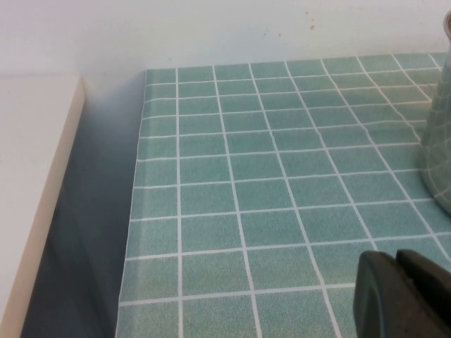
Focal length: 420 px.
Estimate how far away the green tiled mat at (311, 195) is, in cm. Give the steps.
Actual span ~ 26.1 cm
Edges: (133, 196), (429, 195)
Span in the image = sqrt((429 - 133)**2 + (196 - 195)**2) = 296 px
Depth = focal length * actual span / span in the image = 420 * 26.1 / 296 = 37.0 cm
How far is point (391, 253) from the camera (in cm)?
32.7
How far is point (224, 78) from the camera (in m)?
0.56
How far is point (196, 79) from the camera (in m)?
0.56
